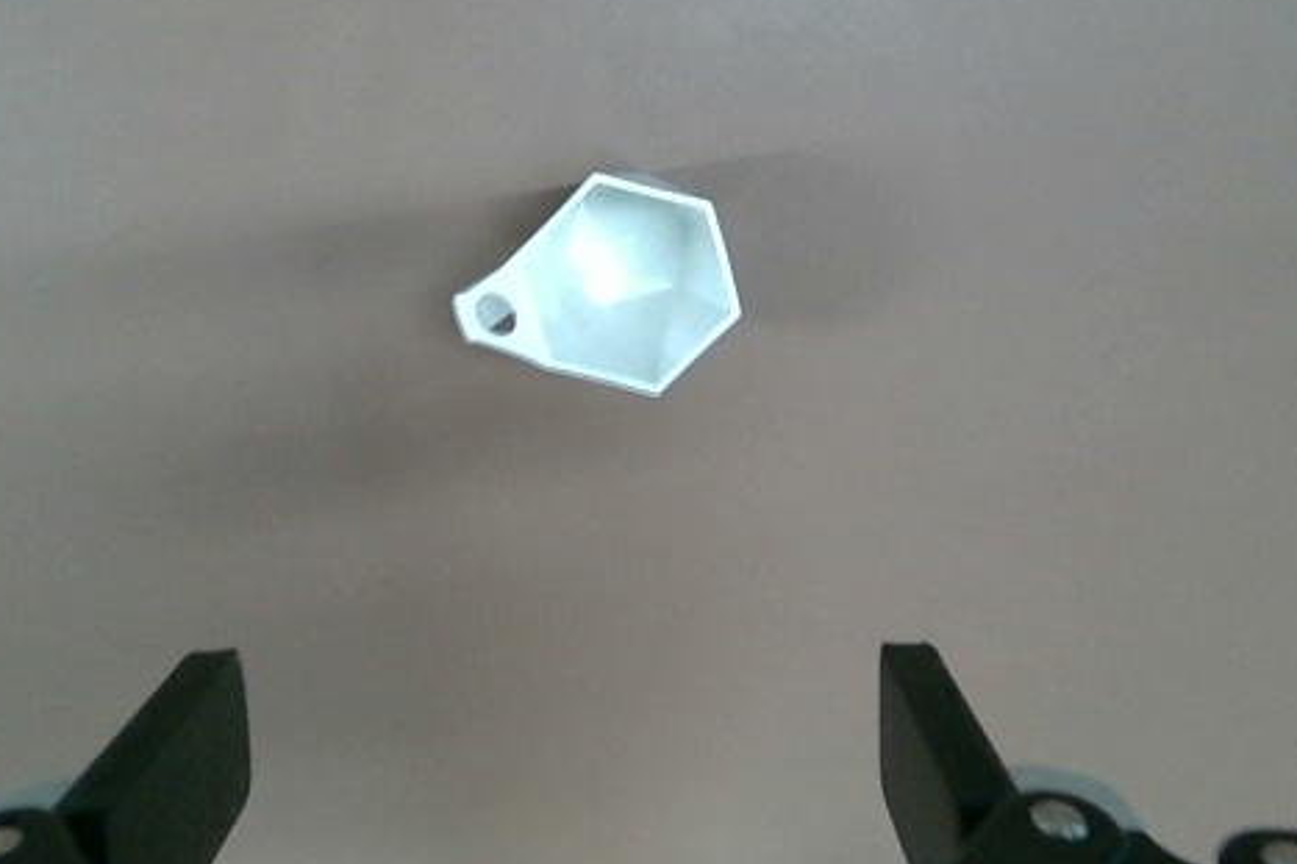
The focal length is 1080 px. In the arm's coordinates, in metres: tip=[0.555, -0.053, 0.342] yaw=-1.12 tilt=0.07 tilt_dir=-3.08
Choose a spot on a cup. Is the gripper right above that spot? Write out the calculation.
Cup: at (623, 287)
Spot straight below the gripper: (621, 279)
Offset right in the image ≈ 0.000 m
Offset up in the image ≈ -0.004 m
Image right, in the arm's axes = (cos(yaw), sin(yaw)) = (cos(-1.12), sin(-1.12)) = (0.436, -0.900)
Image up, in the arm's axes = (-sin(yaw), cos(yaw)) = (0.900, 0.436)
Move = offset right × image right + offset up × image up = 0.000 × (0.436, -0.900) + (-0.004) × (0.900, 0.436) = (-0.004, -0.002) m
Target = tip + move = (0.555, -0.053) + (-0.004, -0.002) = (0.551, -0.055) m
Length of the move = √((-0.004)² + (-0.002)²) = 0.004 m
Lined up (within 0.02 m)? 0.004 < 0.02, so yes
